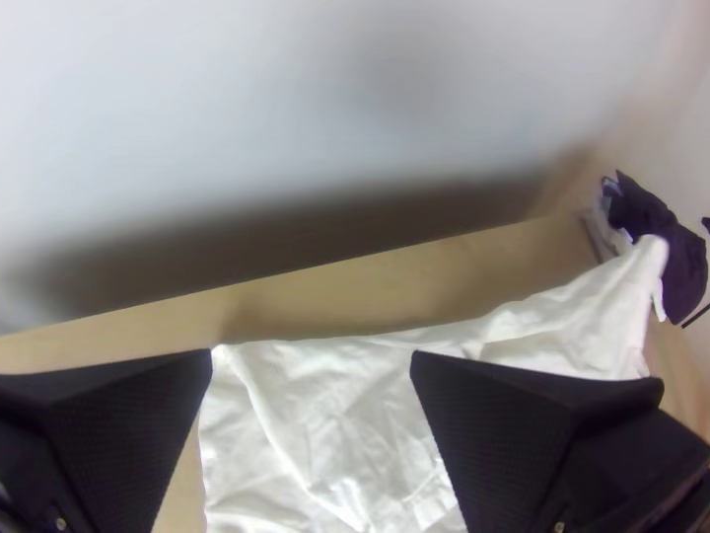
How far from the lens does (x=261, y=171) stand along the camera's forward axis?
45.1cm

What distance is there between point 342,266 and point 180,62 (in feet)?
0.925

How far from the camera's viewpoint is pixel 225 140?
15.20 inches

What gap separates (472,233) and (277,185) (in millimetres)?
286

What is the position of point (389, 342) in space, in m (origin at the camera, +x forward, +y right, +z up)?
(0.304, 0.032, -0.069)

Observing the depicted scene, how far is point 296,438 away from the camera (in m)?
0.227

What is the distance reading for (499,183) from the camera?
2.451ft

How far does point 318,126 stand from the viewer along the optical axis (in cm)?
43.1

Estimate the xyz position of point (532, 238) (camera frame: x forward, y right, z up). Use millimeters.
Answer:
(475, 275, 44)

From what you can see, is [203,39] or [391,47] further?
[391,47]

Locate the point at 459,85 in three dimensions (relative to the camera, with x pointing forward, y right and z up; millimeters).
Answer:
(462, 170, 280)

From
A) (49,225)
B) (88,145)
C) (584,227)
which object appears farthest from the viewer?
(584,227)

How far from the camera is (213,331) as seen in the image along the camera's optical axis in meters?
0.273

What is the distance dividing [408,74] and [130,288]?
1.874 feet

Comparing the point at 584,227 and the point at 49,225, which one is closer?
the point at 49,225

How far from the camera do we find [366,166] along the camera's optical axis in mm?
530

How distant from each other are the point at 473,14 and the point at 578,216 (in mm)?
426

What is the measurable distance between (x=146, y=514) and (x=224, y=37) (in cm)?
38.6

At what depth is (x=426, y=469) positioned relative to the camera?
0.221 meters

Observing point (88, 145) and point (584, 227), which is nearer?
point (88, 145)

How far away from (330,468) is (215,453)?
87 mm

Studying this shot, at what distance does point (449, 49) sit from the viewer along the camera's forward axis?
1.307 ft

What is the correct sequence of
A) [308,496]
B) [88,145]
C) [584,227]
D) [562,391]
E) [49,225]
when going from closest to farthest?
[562,391] → [308,496] → [88,145] → [49,225] → [584,227]
